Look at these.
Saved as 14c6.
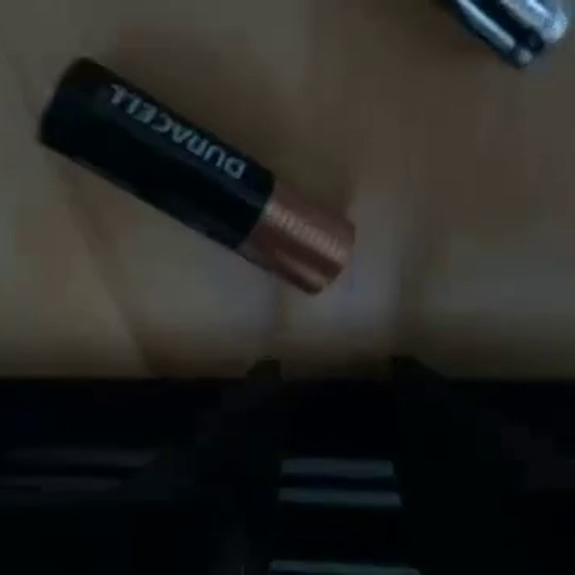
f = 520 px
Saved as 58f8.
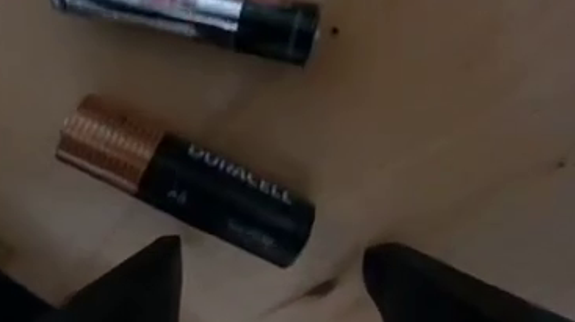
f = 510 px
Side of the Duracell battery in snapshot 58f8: left.
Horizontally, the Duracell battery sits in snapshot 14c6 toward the left.
